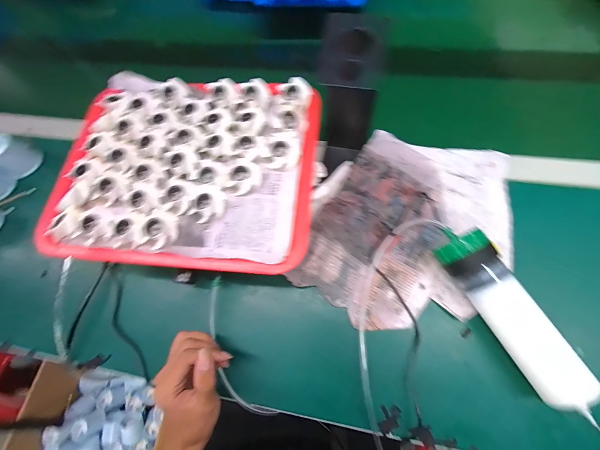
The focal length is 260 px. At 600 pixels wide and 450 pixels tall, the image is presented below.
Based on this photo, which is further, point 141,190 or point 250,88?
point 250,88

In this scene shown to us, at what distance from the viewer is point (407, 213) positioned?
37.4 cm

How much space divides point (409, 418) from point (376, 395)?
42mm

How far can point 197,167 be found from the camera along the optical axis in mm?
315

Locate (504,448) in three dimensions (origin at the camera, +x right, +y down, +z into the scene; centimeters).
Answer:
(22.6, 24.7, 28.4)

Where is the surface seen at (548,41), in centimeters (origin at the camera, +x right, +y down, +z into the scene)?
(50.1, -37.0, 52.0)

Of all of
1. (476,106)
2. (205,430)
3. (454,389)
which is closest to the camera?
(205,430)

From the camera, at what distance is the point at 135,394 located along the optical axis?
30.97 inches

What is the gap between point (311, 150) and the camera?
31.3 cm

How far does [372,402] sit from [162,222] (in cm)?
32.1

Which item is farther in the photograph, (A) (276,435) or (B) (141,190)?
(A) (276,435)

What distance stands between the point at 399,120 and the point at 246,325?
2.178 ft

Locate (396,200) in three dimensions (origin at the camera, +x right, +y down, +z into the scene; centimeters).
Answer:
(14.1, -3.5, 37.6)

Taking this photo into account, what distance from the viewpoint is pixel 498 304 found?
0.948ft

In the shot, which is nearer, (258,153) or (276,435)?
(258,153)

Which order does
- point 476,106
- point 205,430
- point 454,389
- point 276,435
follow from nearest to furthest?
point 205,430 < point 454,389 < point 276,435 < point 476,106

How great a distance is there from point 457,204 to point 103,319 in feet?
1.74

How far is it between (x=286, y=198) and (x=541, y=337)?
0.31 metres

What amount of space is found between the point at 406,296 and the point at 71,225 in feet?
1.38

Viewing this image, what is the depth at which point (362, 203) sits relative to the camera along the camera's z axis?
1.212 feet

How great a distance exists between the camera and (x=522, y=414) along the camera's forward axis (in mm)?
290

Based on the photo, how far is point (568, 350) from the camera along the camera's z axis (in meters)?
0.26

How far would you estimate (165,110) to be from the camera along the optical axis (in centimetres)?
36.3
